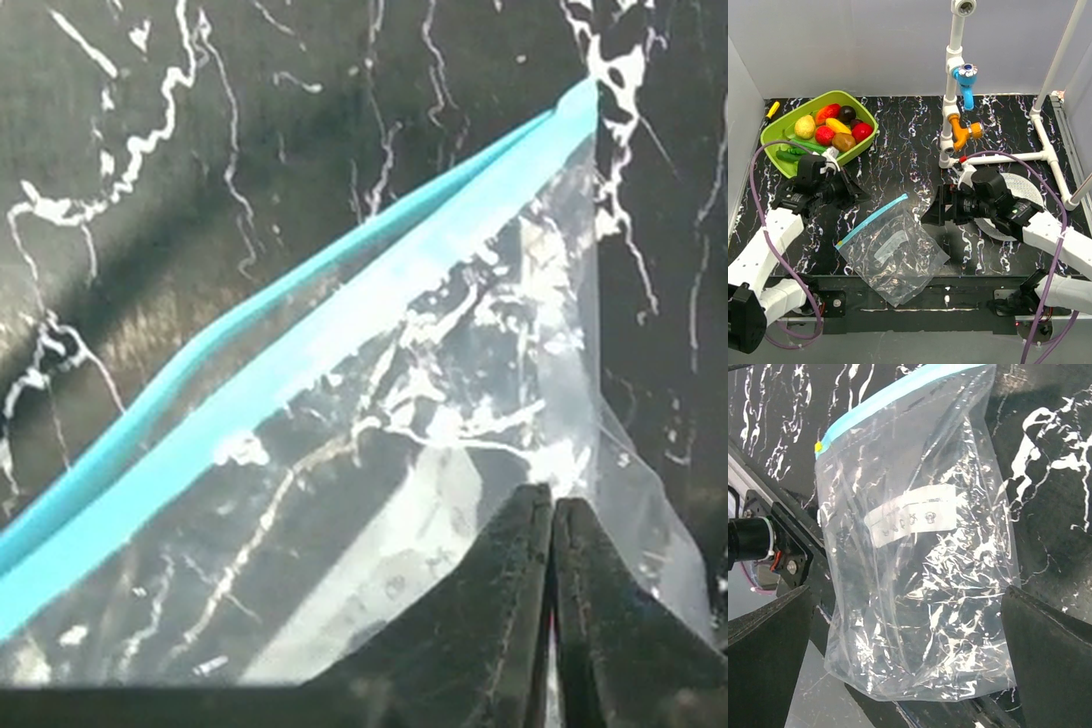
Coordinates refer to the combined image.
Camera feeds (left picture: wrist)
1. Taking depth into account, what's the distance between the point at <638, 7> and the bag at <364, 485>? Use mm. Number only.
179
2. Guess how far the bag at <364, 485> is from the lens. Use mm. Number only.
307
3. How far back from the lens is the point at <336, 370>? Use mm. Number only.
292
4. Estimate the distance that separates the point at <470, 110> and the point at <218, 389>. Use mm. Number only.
121
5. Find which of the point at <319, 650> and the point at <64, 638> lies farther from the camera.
point at <319, 650>
